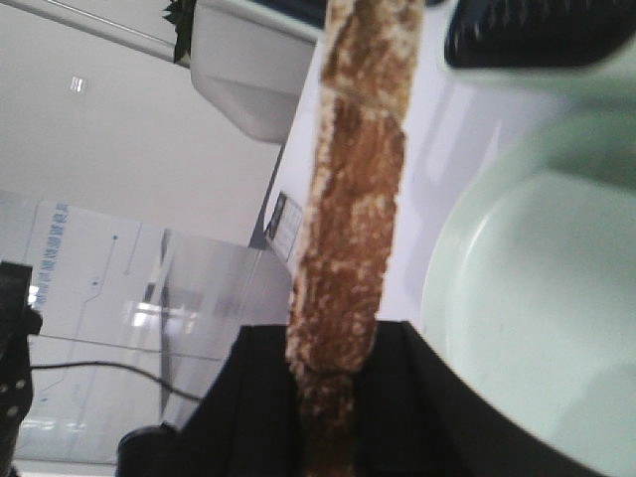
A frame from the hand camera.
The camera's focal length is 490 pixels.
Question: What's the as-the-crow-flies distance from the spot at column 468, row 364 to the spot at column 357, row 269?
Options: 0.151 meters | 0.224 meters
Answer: 0.224 meters

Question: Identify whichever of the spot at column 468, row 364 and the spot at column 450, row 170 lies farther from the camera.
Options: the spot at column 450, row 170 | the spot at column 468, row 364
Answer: the spot at column 450, row 170

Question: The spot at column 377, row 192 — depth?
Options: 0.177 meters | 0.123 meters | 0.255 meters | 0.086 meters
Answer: 0.086 meters

